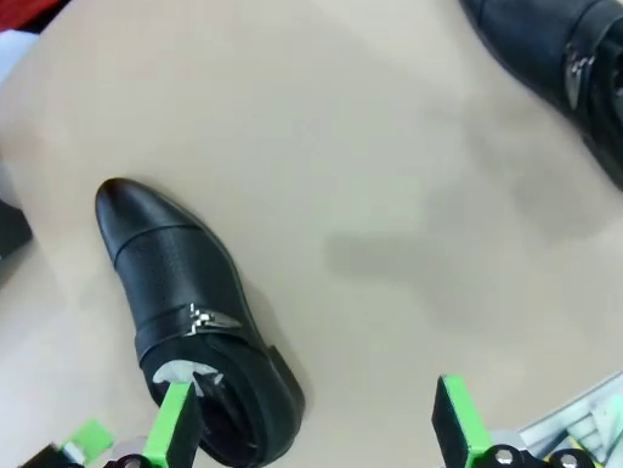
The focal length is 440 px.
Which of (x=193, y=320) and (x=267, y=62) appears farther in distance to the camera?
(x=267, y=62)

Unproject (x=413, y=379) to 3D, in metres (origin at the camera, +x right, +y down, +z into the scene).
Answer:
(0.086, 0.122, 0.350)

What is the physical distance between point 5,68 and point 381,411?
2044 millimetres

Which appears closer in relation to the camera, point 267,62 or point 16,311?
point 267,62

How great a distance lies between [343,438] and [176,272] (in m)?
0.209

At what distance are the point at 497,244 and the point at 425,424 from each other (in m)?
0.167

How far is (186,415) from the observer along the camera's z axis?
12.1cm

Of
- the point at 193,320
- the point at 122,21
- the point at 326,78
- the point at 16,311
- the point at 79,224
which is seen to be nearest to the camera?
the point at 193,320

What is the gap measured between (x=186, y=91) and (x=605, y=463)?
64.6 centimetres

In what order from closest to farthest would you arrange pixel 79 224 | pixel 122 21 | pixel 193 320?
1. pixel 193 320
2. pixel 122 21
3. pixel 79 224

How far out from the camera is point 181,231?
13.42 inches

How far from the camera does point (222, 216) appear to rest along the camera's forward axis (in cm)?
37.1

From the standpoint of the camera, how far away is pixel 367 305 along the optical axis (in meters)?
0.352

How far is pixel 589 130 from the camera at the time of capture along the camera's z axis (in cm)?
25.7

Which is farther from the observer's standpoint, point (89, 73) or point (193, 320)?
point (89, 73)

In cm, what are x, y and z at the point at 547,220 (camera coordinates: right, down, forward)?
(18.5, -1.3, 31.3)

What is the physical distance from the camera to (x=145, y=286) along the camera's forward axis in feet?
1.057

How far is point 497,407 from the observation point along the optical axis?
33.5 centimetres

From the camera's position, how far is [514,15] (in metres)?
0.264

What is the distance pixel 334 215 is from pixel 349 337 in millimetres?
101

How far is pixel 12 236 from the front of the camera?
393 millimetres

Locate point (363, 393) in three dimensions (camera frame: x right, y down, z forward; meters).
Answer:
(0.045, 0.136, 0.360)

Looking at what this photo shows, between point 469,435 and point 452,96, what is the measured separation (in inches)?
11.04
